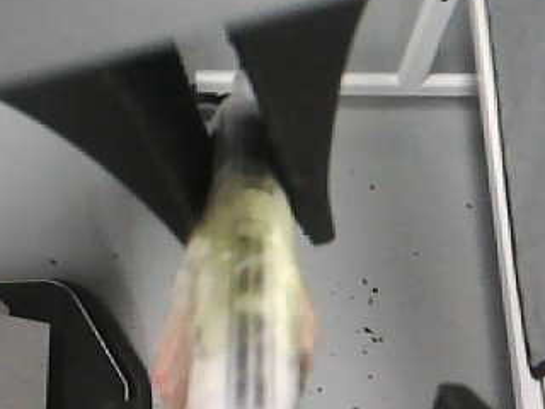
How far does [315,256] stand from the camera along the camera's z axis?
1.09m

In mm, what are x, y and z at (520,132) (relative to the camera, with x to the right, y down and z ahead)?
(190, -55, 638)

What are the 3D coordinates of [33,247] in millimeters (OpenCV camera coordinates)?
(-306, 56, 1077)

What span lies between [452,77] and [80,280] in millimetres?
549

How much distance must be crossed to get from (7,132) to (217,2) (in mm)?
1114

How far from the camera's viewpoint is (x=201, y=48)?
119.2 cm

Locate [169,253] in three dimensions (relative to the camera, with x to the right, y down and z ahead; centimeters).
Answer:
(-13.4, 6.3, 108.3)

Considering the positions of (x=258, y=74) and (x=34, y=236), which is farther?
(x=34, y=236)

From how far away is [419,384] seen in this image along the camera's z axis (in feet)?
3.40

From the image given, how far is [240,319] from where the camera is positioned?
0.381 feet

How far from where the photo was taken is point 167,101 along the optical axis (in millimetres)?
139

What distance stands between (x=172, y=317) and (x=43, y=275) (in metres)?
0.97

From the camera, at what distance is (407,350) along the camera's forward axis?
3.448ft

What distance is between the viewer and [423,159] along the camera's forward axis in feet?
3.76

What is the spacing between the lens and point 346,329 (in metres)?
1.06

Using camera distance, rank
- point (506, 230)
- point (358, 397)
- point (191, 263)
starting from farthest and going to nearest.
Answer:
point (358, 397) > point (506, 230) > point (191, 263)

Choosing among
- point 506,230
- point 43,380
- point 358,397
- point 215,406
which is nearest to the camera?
point 215,406

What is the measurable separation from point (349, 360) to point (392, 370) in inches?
2.17

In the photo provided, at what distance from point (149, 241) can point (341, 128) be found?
0.31 meters

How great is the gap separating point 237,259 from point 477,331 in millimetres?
987

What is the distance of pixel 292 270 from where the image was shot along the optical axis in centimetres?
12.9

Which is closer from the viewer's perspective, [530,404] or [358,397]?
[530,404]
